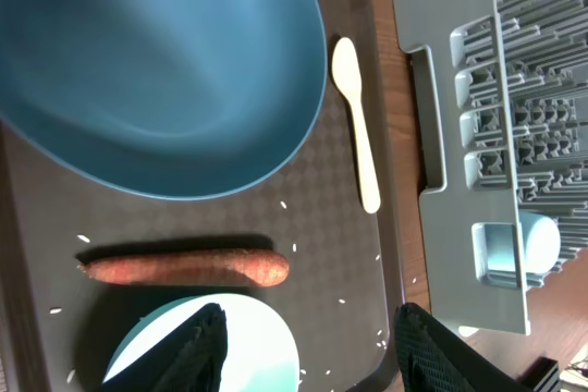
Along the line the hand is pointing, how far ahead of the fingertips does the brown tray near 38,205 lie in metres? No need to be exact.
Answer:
0.10 metres
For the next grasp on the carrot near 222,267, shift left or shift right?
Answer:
left
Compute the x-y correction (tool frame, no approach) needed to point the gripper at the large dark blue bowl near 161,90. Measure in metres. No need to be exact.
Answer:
0.10 metres to the left, 0.03 metres up
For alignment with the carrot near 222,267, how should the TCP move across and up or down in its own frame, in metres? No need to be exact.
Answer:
0.06 metres to the left, 0.07 metres down
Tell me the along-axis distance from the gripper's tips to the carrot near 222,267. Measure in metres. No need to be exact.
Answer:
0.12 metres
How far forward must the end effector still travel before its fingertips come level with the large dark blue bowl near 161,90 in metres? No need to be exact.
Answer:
0.17 metres
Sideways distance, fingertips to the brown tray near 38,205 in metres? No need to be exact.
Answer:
0.15 metres to the left
